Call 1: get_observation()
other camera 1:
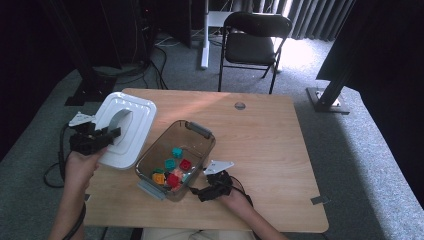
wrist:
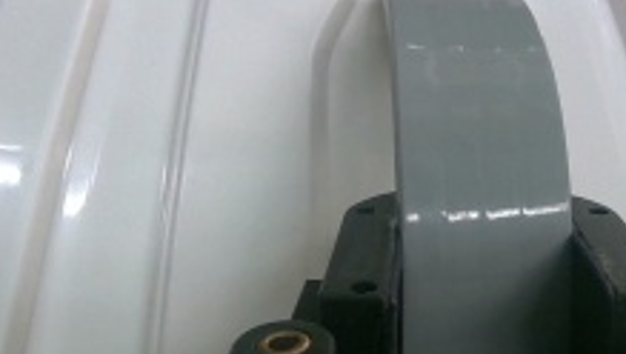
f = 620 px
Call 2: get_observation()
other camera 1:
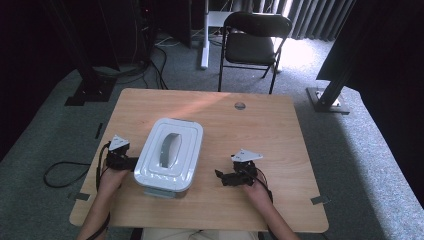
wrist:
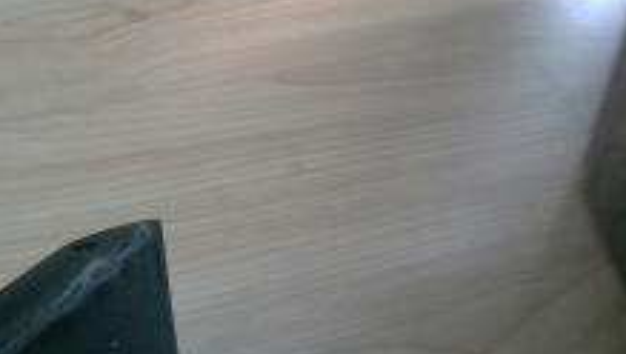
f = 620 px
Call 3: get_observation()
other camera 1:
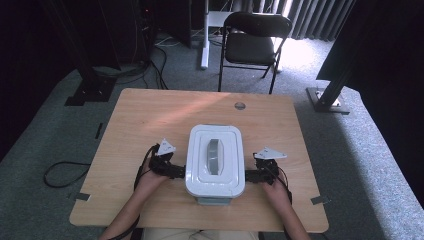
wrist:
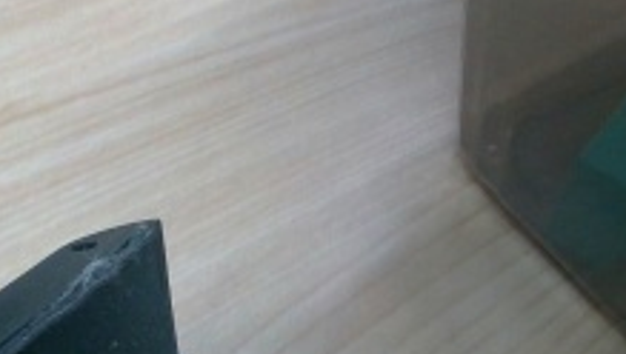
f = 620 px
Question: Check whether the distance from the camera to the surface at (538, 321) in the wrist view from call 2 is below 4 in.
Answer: No

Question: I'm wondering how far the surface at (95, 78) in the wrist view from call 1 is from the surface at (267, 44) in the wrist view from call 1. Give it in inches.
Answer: 1.8 in

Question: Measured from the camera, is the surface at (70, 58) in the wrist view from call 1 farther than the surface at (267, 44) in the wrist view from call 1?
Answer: No

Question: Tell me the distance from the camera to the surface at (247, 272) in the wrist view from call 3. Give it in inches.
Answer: 6.3 in

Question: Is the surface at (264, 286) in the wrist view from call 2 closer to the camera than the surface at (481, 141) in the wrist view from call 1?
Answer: No

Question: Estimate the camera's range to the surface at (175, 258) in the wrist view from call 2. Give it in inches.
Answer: 6.5 in

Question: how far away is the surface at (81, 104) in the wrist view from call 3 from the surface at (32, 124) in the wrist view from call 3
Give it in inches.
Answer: 0.6 in

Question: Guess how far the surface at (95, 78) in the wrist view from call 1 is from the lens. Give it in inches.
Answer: 6.3 in

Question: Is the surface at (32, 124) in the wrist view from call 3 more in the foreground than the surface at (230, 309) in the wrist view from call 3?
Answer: No

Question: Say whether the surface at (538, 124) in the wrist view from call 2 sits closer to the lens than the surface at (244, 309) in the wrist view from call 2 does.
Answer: No

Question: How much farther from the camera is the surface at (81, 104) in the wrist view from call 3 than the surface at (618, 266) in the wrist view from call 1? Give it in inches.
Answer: 4.9 in

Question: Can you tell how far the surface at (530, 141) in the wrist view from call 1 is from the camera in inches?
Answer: 3.5 in

